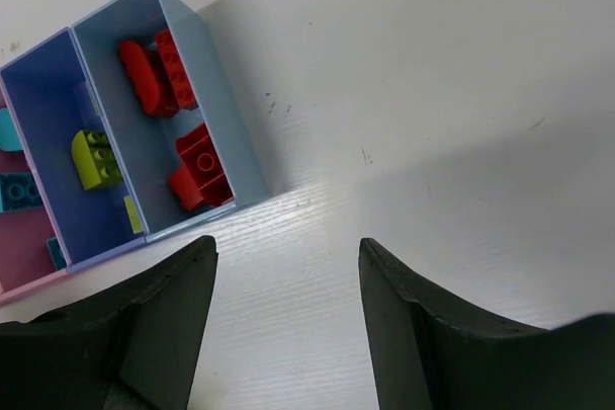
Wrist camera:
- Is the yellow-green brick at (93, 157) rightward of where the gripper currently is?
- no
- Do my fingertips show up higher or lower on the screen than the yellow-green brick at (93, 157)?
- lower
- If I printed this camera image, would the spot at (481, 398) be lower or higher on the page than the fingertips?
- lower
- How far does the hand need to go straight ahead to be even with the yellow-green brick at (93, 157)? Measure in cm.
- roughly 15.5 centimeters
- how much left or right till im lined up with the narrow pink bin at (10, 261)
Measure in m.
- 0.241 meters to the left
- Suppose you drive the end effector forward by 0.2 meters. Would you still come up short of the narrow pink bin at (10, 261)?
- no
